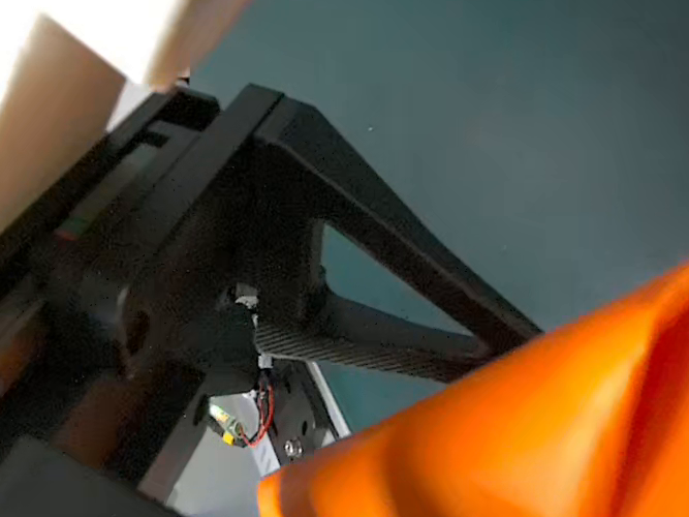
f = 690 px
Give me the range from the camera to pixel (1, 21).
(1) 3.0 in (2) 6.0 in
(1) 3.0 in
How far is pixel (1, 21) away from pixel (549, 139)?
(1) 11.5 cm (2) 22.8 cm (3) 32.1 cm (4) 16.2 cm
(2) 22.8 cm
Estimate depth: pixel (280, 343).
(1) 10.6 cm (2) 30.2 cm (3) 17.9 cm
(3) 17.9 cm
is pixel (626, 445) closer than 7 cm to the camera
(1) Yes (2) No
(2) No
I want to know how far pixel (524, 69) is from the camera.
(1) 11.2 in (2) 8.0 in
(1) 11.2 in
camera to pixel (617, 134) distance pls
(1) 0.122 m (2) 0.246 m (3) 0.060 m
(2) 0.246 m
